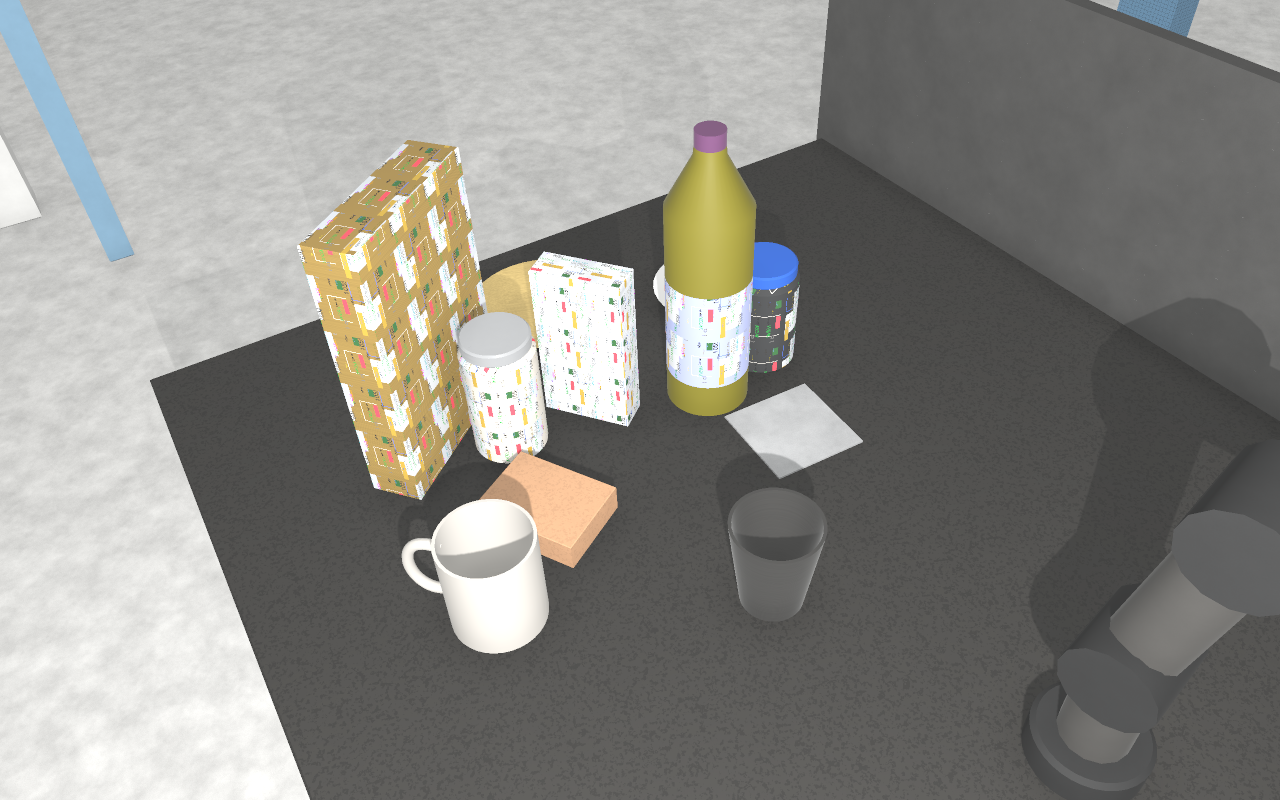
### Can you tell how far the point at (942,23) is from the camera?
around 1215 millimeters

### Any idea how far the tile seen at (793,430) is from the cup seen at (776,538)?
around 184 millimeters

### does the bottle seen at (708,278) sit further than 2000 millimeters away from the lens
Write 1 for yes and 0 for no.
0

### Please tell me whether the point at (275,178) or the tile seen at (793,430) is farther from the camera.
the point at (275,178)

### Calculate the distance from the bottle seen at (708,278) to the point at (701,201).
around 77 millimeters

### Depth estimate for the cup seen at (776,538), please.
around 888 millimeters

### In this picture, how far from the camera is the box seen at (557,504)?
around 943 millimeters

### I'd like to know which is nearer the camera: the point at (817,303) or the point at (1143,41).
the point at (1143,41)

